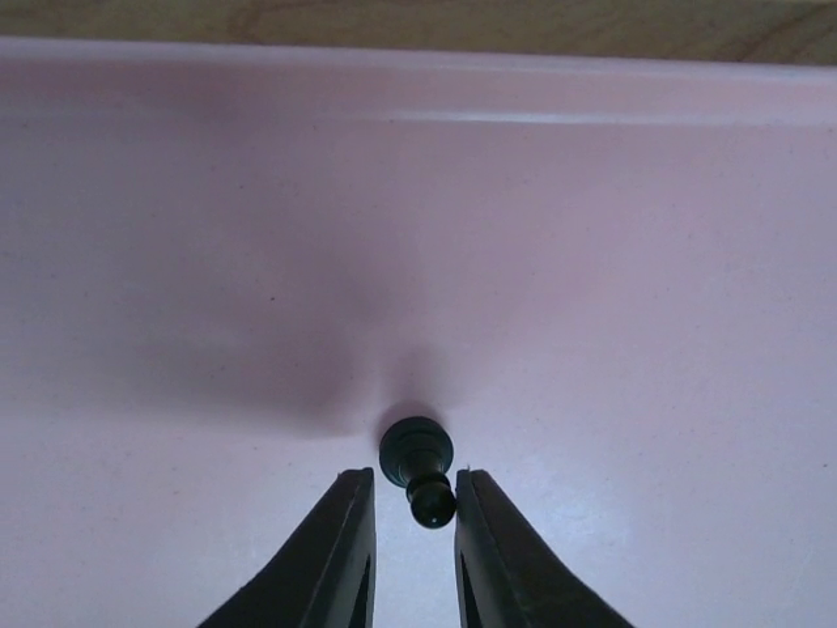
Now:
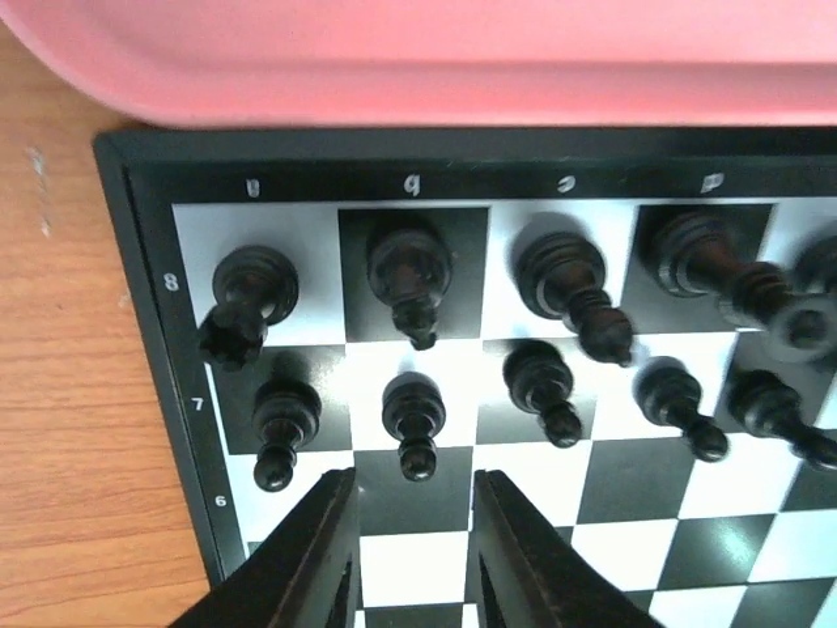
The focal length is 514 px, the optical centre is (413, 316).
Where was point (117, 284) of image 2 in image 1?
out of view
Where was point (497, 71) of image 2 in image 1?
out of view
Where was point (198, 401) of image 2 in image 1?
out of view
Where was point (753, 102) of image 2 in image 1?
out of view
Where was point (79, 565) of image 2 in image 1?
out of view
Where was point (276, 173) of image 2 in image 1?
out of view
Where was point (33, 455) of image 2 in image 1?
out of view
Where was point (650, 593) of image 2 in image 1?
out of view
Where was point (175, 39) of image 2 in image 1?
out of view
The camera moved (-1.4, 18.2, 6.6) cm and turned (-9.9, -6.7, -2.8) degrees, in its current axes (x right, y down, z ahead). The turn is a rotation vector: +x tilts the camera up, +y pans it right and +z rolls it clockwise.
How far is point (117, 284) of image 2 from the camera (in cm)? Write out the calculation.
Same point in image 1: out of view, so can't triangulate
Estimated depth ≈ 12.5 cm
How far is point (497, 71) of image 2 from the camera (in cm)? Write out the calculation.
Same point in image 1: out of view, so can't triangulate
Estimated depth ≈ 10.6 cm
